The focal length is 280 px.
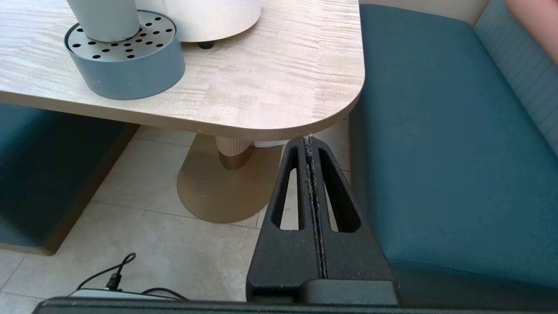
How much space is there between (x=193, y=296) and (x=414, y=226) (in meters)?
0.676

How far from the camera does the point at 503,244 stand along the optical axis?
578 mm

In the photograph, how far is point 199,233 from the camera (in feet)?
3.169

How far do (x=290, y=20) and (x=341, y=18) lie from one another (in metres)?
0.095

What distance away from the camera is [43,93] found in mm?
323

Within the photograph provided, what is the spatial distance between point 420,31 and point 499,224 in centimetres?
84.8

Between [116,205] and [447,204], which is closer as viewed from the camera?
[447,204]

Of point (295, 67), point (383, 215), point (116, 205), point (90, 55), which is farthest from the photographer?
point (116, 205)

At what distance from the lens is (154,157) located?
1149 mm

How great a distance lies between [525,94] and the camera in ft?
2.950

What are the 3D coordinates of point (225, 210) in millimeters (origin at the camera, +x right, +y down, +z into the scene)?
(-206, 196, 1026)

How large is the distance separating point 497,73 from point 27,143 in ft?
4.779

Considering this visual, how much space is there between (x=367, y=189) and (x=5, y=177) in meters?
0.879

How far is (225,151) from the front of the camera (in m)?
1.078

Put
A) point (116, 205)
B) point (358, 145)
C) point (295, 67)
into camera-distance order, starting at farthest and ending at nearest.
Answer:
1. point (116, 205)
2. point (358, 145)
3. point (295, 67)

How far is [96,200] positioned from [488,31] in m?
1.648

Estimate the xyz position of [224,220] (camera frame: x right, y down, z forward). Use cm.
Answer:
(-20.6, 22.7, 100.1)

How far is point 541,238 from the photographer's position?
592 millimetres

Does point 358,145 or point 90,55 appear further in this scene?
point 358,145

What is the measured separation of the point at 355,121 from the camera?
93.6cm

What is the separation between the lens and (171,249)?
0.926m

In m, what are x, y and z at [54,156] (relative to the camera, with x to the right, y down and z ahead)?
(-0.651, -0.003, 0.789)

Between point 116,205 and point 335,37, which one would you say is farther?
point 116,205
